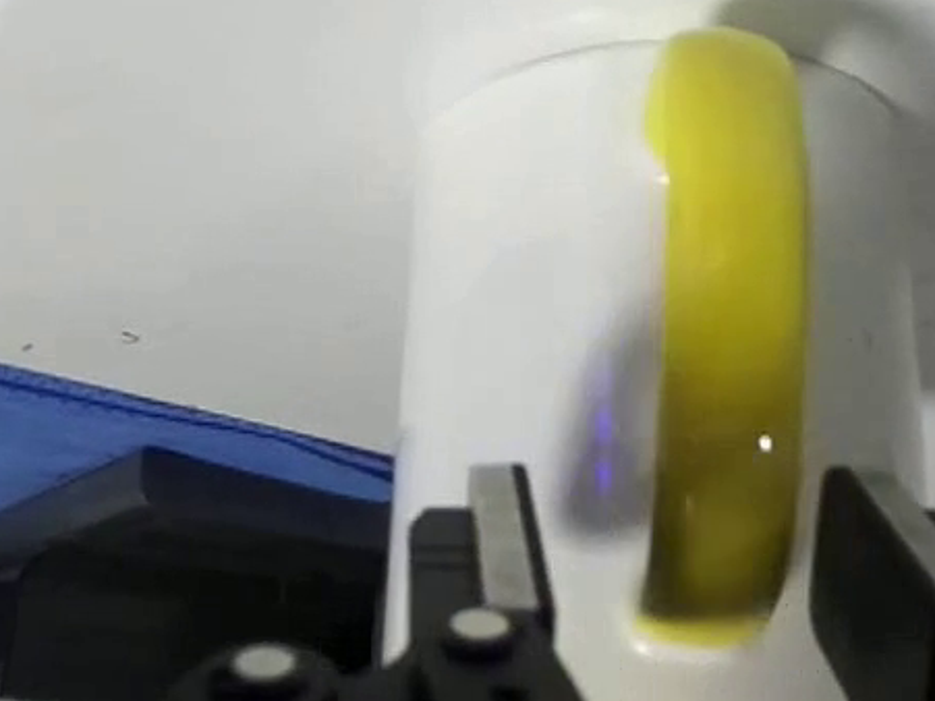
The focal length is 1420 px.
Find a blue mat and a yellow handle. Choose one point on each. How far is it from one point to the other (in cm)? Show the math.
Blue mat: pixel (30, 430), depth ~ 43.8 cm
Yellow handle: pixel (726, 326), depth ~ 16.4 cm
Offset in the image plane ~ 15.3 cm
Depth offset = 43.8 - 16.4 = 27.4 cm
Total distance = sqrt(offset in the image plane**2 + depth offset**2) = sqrt(15.3**2 + 27.4**2) = 31.4 cm
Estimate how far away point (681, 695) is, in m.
0.181
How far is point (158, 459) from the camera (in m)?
0.448
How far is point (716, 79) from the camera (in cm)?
17.2
